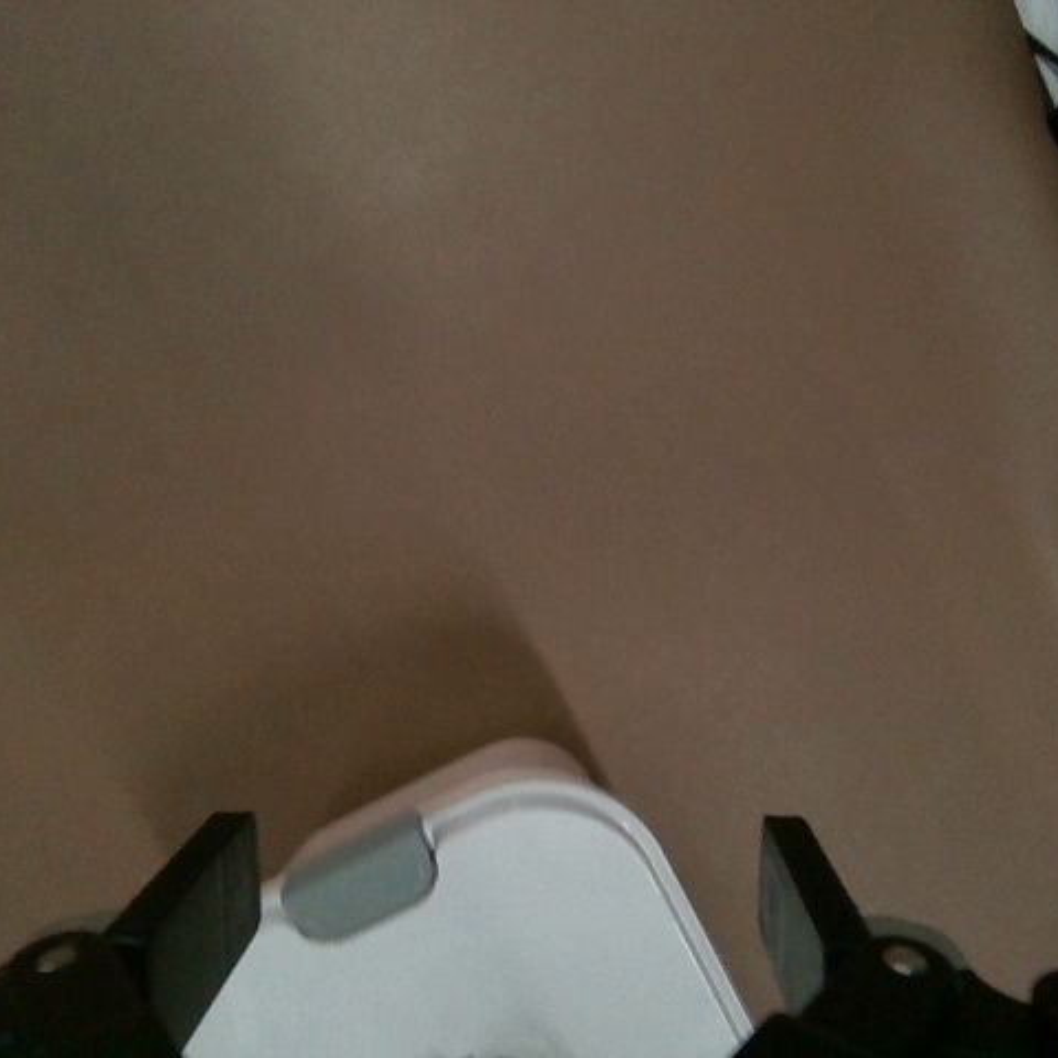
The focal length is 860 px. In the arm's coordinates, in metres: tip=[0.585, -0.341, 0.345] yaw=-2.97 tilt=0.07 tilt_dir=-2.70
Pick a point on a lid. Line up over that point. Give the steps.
Lid: at (512, 926)
Going straight down, the gripper lands at: (507, 602)
Gap right in the image ≈ 0.000 m
Gap up in the image ≈ -0.119 m
Image right, in the arm's axes = (cos(yaw), sin(yaw)) = (cos(-2.97), sin(-2.97)) = (-0.985, -0.171)
Image up, in the arm's axes = (-sin(yaw), cos(yaw)) = (0.171, -0.985)
Move = gap right × image right + gap up × image up = 0.000 × (-0.985, -0.171) + (-0.119) × (0.171, -0.985) = (-0.020, 0.117) m
Goal = tip + move = (0.585, -0.341) + (-0.020, 0.117) = (0.565, -0.224) m
Length of the move = √((-0.020)² + 0.117²) = 0.119 m
Lined up already (within 0.02 m)? 0.119 ≥ 0.02, so no
